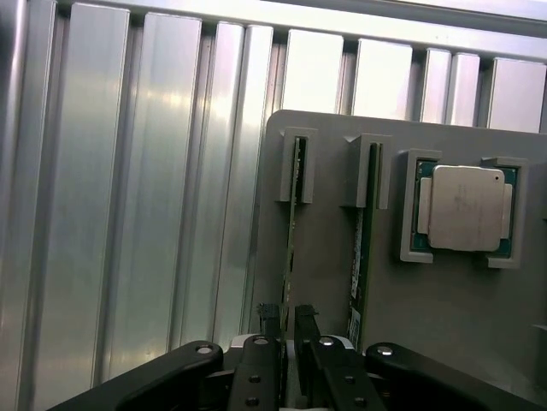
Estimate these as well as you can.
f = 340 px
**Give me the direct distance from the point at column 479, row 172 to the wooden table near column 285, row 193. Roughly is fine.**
No wooden table in view, so I can't say.

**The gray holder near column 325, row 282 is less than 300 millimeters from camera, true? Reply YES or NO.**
YES.

